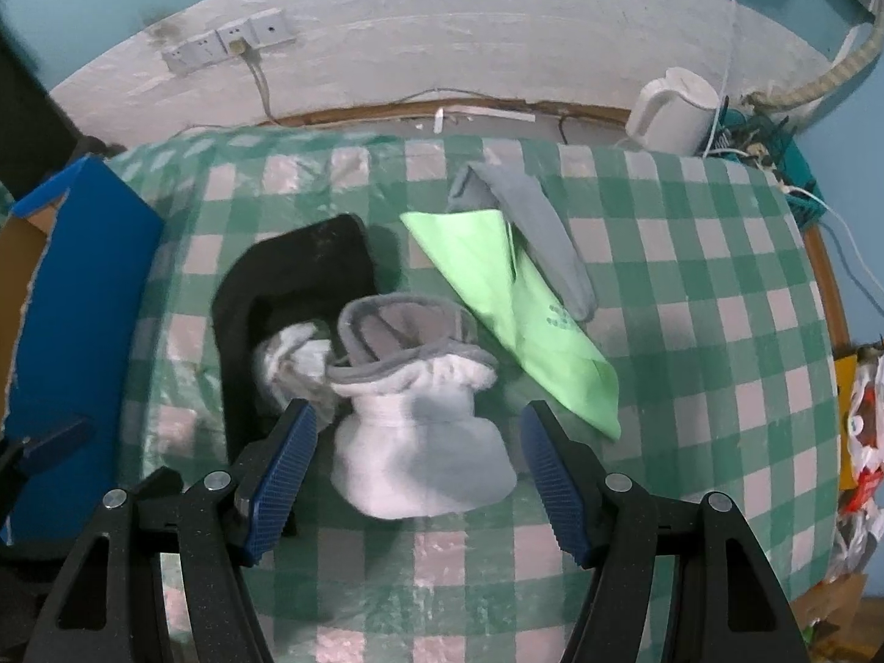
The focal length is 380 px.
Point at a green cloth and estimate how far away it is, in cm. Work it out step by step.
Position in the image: (493, 276)
Edges: (496, 337), (552, 293)
Apparent span = √((552 − 496)² + (337 − 293)²) = 71 px
Physical span ≈ 4.7 cm
Distance from the camera = focal length × physical span / apparent span = 380 × 4.7 / 71 = 25.2 cm
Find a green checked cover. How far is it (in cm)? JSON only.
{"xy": [452, 610], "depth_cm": 17.4}
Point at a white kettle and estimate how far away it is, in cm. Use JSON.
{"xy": [673, 110], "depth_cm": 49.9}
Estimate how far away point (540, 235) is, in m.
0.224
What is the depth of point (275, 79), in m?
0.708
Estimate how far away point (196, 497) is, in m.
0.066
